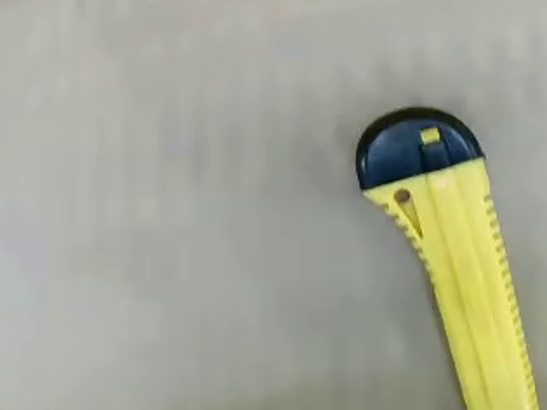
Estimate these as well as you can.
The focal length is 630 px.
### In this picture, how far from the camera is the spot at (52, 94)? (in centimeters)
21.7

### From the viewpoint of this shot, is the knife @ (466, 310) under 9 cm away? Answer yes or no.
no

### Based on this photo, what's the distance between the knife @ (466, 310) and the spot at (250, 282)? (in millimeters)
72

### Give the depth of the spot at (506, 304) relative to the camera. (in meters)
0.183

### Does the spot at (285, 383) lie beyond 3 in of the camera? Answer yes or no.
yes

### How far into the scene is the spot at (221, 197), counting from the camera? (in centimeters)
20.9

